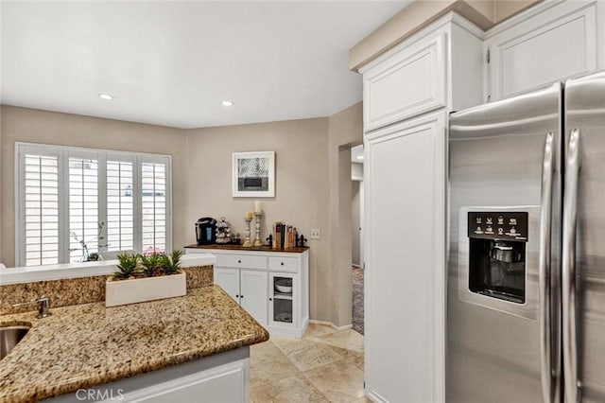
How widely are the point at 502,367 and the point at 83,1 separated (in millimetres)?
2713

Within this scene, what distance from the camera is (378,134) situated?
1916mm

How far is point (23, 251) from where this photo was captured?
10.3 ft

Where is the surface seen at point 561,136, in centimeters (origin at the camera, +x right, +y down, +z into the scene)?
(93, -23, 105)

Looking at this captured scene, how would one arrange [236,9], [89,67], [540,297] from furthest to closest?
[89,67] → [236,9] → [540,297]

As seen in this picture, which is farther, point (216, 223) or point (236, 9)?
point (216, 223)

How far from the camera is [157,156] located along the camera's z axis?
3.94 metres

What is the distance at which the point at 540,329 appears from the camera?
1.07 m

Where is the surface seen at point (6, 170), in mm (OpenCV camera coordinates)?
(-3139, -325, 3070)

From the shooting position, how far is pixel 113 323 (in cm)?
122

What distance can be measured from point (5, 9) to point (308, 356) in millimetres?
3307

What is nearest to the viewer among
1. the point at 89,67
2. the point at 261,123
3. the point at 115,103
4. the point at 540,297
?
the point at 540,297

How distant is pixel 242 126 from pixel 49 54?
207cm

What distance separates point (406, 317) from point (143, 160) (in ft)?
12.1

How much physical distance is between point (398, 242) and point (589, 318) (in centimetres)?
89

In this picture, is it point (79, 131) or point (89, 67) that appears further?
point (79, 131)

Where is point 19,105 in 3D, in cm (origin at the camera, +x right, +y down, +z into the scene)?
(-306, -104, 313)

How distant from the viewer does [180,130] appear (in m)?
4.11

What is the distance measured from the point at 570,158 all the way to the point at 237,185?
3406mm

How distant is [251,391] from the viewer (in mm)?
2240

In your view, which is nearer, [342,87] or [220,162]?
[342,87]

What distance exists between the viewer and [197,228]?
3770 millimetres

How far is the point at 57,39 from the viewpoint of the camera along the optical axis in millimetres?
1918
